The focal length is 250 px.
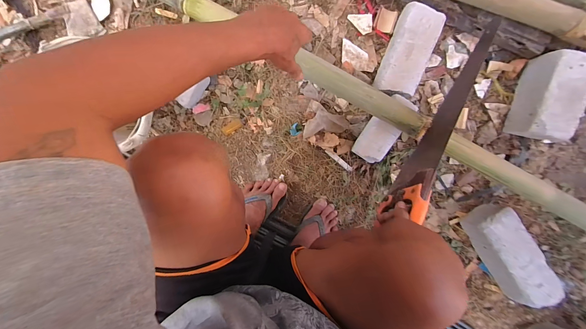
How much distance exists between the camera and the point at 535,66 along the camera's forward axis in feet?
2.13

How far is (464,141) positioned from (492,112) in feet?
0.71

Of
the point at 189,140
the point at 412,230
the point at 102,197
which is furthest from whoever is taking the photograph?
the point at 412,230

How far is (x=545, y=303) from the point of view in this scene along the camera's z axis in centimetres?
63.0

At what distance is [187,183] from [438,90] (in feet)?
2.36

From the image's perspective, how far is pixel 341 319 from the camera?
352mm

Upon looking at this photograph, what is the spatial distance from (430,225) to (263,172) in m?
0.51

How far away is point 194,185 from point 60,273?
4.91 inches

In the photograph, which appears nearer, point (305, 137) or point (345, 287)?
point (345, 287)

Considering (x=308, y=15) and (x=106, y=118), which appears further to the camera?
(x=308, y=15)

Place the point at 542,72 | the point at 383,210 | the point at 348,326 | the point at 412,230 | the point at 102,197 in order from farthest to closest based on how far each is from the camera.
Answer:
1. the point at 542,72
2. the point at 383,210
3. the point at 348,326
4. the point at 412,230
5. the point at 102,197

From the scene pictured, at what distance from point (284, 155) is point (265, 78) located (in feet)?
0.75

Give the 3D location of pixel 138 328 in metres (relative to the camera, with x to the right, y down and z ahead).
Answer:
(-0.091, 0.097, 0.148)

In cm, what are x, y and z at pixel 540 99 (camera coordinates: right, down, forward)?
(60.7, -16.0, 61.7)

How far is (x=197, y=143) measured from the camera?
0.875 ft

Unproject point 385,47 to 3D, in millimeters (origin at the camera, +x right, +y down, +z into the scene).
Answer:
(254, -323, 694)

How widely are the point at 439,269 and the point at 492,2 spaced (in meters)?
0.67

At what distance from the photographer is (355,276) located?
33.0cm

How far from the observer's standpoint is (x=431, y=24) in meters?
0.61

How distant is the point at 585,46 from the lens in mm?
682

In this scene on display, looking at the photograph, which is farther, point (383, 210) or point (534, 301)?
point (534, 301)

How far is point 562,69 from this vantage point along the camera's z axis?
59.3 centimetres

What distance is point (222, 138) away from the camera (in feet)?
2.49
